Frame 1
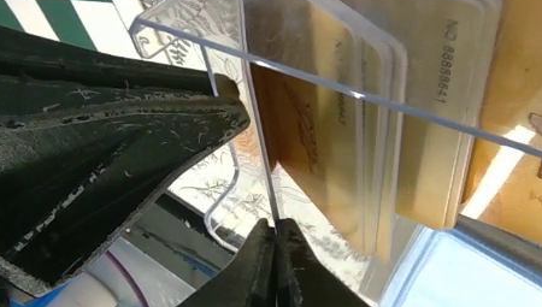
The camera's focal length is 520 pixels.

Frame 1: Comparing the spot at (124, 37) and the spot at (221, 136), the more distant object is the spot at (124, 37).
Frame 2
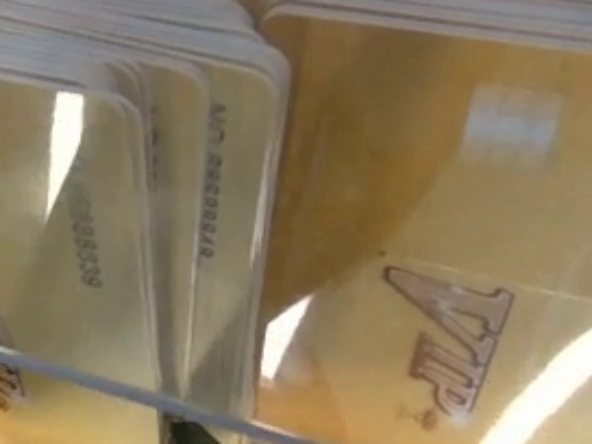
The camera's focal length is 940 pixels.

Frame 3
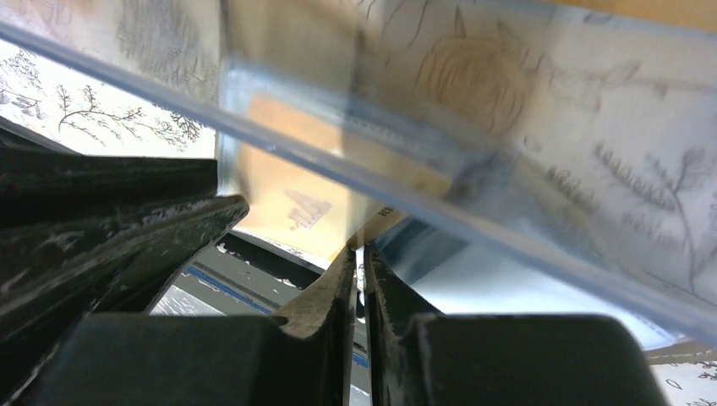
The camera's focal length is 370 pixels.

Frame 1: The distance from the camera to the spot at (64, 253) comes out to 15.8 cm.
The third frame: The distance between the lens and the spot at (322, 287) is 10.0 cm.
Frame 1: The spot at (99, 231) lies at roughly 16.0 cm from the camera.
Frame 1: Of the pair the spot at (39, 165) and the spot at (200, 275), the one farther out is the spot at (200, 275).
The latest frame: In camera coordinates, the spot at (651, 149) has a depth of 7.8 cm.
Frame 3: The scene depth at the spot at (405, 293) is 9.4 cm.
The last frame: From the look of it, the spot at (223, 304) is 30.2 cm from the camera.
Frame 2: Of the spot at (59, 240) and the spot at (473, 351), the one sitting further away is the spot at (473, 351).
